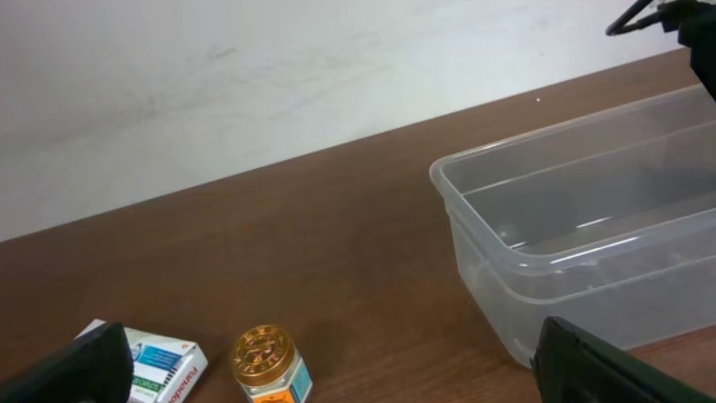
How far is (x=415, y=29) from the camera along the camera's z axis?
57.9 cm

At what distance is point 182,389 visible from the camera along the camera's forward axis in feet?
0.962

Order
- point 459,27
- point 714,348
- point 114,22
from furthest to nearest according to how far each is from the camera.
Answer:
point 459,27
point 114,22
point 714,348

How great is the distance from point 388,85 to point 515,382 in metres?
0.444

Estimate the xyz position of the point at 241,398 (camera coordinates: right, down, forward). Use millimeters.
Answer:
(-83, 140, 296)

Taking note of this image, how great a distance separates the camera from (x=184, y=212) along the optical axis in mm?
551

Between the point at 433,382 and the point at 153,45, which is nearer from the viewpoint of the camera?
the point at 433,382

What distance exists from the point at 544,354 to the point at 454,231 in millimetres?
217

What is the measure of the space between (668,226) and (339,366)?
0.217 metres

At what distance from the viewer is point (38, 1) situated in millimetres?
468

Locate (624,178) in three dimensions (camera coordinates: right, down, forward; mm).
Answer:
(216, -18, 349)

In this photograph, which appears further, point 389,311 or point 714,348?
point 389,311

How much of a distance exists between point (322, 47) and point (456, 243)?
0.366 m

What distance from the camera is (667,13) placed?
0.964 ft

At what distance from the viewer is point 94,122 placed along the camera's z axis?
54.2 cm

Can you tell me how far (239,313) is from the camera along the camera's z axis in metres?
0.370

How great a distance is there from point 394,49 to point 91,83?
1.332 feet

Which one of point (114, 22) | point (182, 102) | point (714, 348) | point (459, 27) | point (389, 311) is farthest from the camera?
point (459, 27)

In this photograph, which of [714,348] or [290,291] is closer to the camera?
[714,348]

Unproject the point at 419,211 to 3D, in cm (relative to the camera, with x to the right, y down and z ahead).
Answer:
(6.4, 1.0, 44.6)

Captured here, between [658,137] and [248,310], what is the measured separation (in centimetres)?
36.5

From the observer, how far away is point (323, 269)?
15.64 inches

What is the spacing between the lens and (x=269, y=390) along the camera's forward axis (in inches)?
10.01
